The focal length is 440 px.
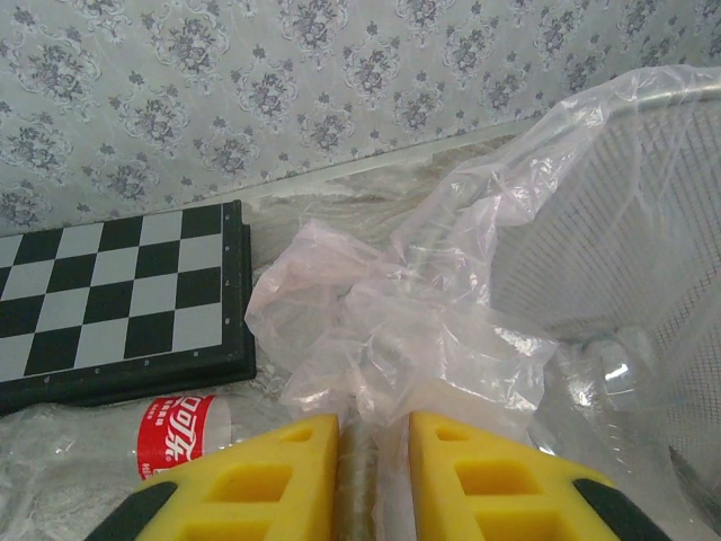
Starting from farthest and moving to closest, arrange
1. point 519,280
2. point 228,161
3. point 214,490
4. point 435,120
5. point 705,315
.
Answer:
point 435,120, point 228,161, point 705,315, point 519,280, point 214,490

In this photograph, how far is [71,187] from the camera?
46.9 centimetres

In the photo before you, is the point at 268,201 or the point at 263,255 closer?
the point at 263,255

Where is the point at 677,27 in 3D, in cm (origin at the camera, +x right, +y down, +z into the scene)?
(40.7, -31.8, 57.1)

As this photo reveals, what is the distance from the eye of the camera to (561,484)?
0.06 metres

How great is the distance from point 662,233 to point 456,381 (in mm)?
147

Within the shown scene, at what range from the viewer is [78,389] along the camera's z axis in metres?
0.35

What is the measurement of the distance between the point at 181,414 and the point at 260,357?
0.10 m

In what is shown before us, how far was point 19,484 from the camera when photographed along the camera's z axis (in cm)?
34.3

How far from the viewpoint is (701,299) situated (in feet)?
0.67

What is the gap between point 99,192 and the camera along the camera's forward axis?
1.587ft

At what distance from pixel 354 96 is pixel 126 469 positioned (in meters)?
0.42

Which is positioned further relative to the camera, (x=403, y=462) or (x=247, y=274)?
(x=247, y=274)

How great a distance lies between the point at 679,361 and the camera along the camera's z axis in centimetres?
22.7

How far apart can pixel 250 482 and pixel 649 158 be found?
0.17 metres

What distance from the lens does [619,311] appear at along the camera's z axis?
221 mm

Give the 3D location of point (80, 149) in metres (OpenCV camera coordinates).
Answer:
(-0.287, -0.122, 0.440)
